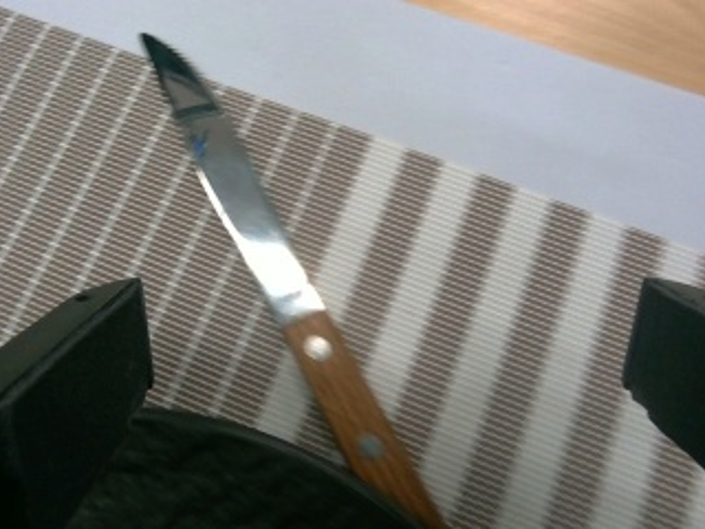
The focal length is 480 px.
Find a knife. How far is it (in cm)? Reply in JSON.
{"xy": [375, 452], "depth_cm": 12.3}
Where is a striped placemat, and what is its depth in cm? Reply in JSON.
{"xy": [40, 203], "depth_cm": 14.4}
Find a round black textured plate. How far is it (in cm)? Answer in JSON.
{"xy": [199, 472], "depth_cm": 10.8}
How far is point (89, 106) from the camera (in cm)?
15.0
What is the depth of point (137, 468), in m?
0.109
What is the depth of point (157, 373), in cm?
13.2
